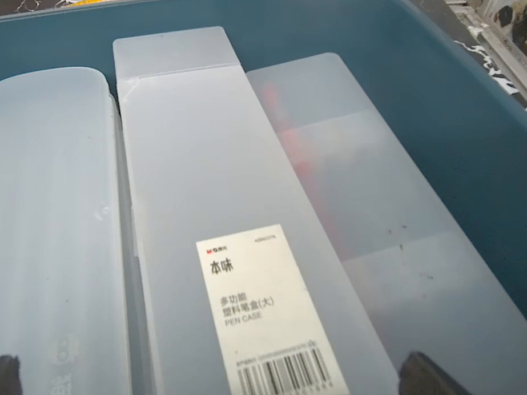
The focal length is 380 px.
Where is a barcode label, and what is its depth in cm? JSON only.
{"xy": [282, 369], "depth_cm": 11.2}
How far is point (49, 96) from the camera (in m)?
0.219
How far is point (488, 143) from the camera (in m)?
0.167
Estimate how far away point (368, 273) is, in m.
0.161
